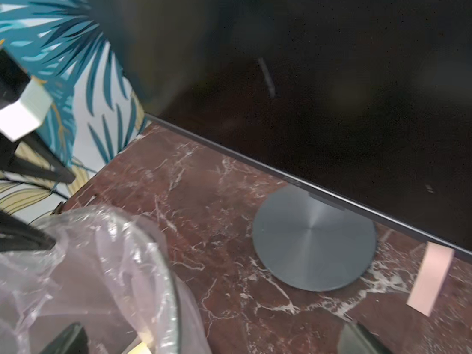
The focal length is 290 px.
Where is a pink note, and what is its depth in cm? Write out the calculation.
Location: (437, 258)
Edges: (419, 311), (441, 245)
Span in the image = √((441 - 419)² + (311 - 245)²) = 70 px
True span ≈ 6.7 cm
Distance from the camera = focal length · true span / span in the image = 290 · 6.7 / 70 = 27.8 cm
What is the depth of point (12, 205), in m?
0.677
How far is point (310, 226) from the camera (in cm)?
49.9
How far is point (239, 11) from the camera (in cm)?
24.8
